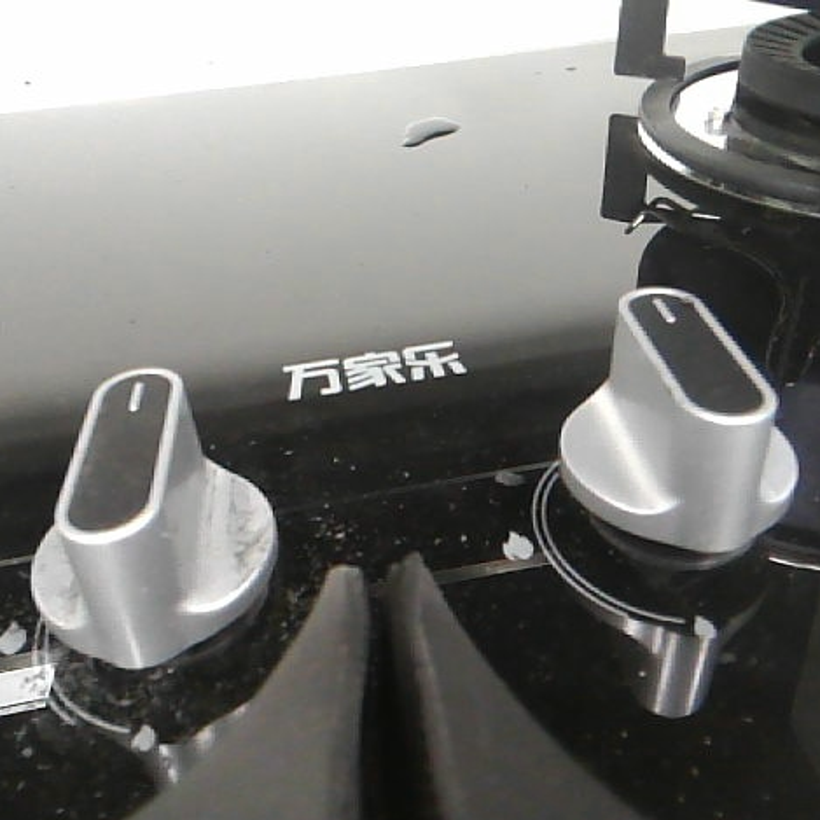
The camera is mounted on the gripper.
how far from the silver knobs are the gripper tips right now
Measure in centimeters.
Answer: About 3.9 cm
